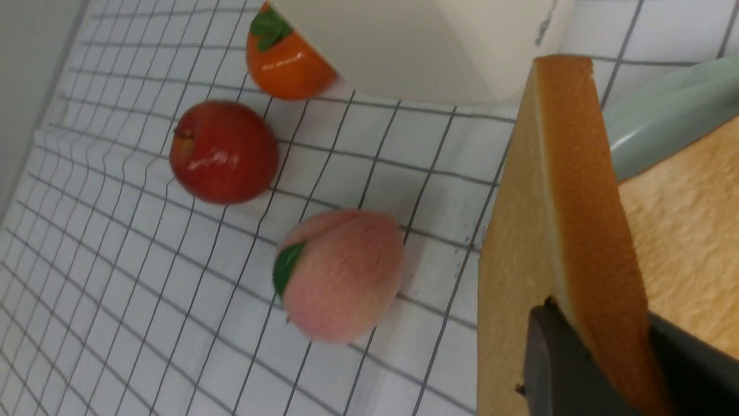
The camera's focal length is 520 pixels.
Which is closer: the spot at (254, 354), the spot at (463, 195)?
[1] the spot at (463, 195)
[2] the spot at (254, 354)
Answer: [1]
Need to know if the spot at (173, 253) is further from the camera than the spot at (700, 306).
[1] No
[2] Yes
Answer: [2]
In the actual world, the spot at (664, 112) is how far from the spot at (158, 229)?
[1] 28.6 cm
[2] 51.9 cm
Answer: [2]
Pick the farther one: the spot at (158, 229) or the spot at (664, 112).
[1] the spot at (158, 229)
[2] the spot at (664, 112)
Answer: [1]
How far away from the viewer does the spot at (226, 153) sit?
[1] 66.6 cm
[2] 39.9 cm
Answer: [2]
